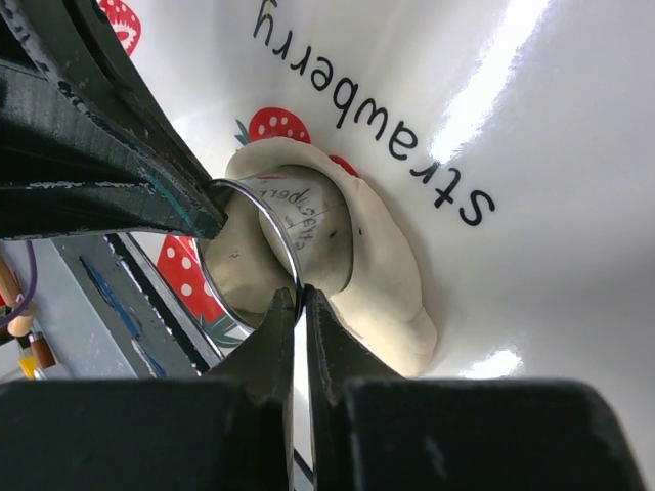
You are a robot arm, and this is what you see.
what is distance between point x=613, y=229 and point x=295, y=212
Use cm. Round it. Roughly 9 cm.
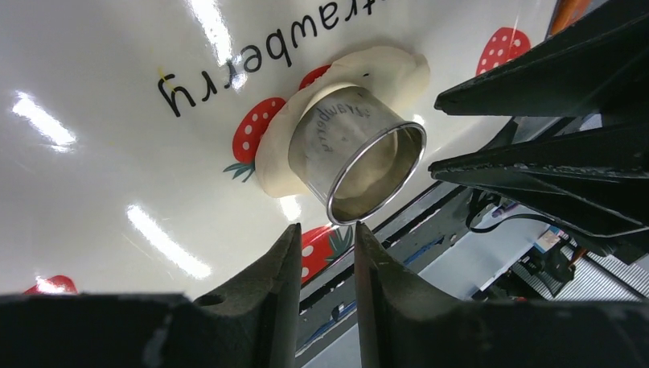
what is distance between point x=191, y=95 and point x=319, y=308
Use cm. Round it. Roughly 25 cm.
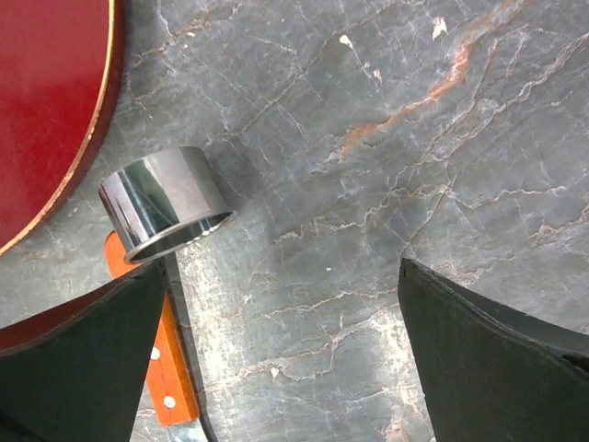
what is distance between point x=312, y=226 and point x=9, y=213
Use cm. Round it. Roughly 18 cm.
